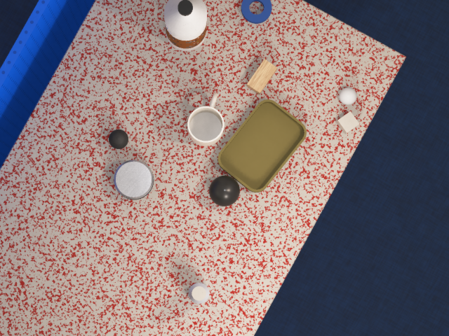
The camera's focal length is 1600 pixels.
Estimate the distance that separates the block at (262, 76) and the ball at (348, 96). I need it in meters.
distance from the block at (262, 76) to the ball at (348, 96) is roughly 0.19 m

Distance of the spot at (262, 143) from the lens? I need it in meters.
From the lens, the spot at (262, 143) is about 3.46 m away.

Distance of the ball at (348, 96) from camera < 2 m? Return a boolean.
False

